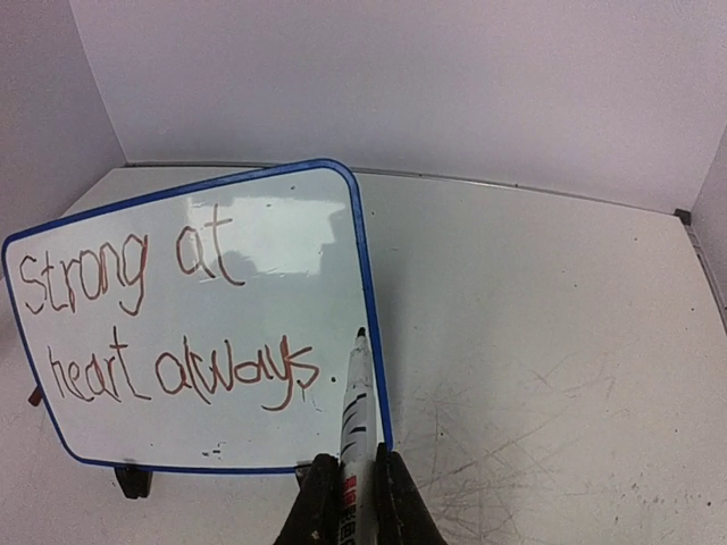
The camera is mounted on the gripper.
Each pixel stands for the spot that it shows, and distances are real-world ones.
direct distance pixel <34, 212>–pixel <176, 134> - 34.4 centimeters
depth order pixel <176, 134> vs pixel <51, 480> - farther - Pixel <176, 134>
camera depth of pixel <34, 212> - 60.8 centimeters
